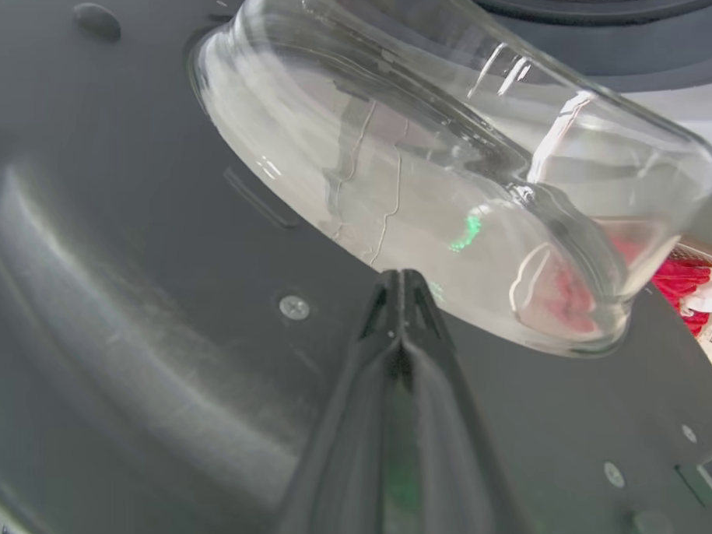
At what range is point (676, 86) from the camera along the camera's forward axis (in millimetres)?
259

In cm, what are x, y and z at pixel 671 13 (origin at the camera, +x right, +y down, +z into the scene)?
(22.1, -17.8, 23.9)

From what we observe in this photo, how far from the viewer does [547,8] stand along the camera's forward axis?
0.33m

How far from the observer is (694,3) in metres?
0.22

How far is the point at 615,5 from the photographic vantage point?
0.29 metres

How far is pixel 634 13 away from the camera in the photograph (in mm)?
271

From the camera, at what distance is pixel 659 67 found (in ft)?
0.83

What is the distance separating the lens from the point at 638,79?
0.27m

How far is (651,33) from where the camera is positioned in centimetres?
25.5

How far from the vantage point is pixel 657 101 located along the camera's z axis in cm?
28.6
